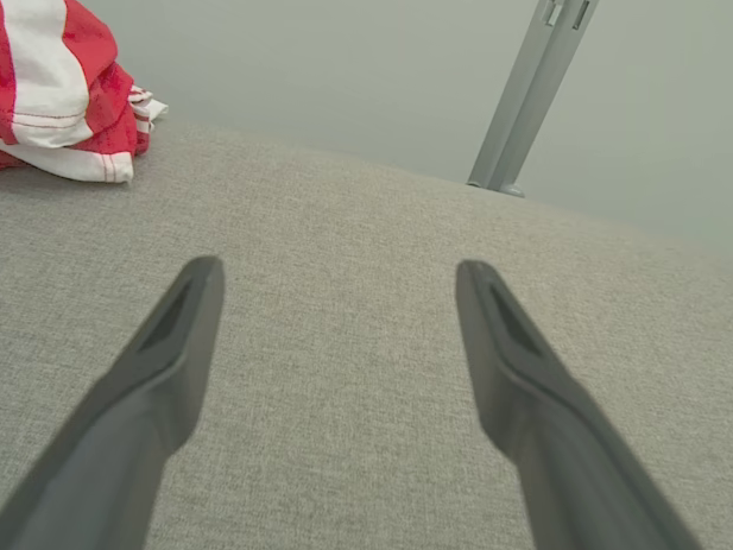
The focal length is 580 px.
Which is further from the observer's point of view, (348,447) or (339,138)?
(339,138)

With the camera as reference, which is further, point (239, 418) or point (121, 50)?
point (121, 50)

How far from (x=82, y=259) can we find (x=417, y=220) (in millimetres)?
218

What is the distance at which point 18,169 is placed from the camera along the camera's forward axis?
1.079ft

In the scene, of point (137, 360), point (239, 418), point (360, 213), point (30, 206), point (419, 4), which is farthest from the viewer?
point (419, 4)

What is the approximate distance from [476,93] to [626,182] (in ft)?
0.878

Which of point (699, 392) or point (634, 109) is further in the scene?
point (634, 109)

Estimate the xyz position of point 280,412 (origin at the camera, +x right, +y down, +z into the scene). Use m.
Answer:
(-0.036, 0.057, 0.243)

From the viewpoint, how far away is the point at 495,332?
0.089 meters

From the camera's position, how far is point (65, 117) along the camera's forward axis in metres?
0.289

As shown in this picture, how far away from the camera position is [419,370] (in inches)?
11.16

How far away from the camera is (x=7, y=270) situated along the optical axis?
0.859ft

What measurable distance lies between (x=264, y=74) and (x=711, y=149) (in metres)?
0.621

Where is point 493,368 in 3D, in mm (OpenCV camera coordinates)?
(18, 13, 86)

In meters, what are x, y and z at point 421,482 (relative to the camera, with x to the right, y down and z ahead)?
(0.021, 0.082, 0.236)

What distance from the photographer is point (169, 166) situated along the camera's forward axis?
37.6 cm

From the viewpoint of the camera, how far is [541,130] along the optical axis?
2.645ft

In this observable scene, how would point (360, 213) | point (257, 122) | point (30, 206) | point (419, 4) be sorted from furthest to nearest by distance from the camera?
1. point (257, 122)
2. point (419, 4)
3. point (360, 213)
4. point (30, 206)

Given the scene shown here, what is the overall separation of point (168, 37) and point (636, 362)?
642mm

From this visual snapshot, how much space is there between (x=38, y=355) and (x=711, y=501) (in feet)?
0.979

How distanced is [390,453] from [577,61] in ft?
2.206

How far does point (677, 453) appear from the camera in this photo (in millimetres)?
286

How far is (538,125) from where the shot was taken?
2.621ft
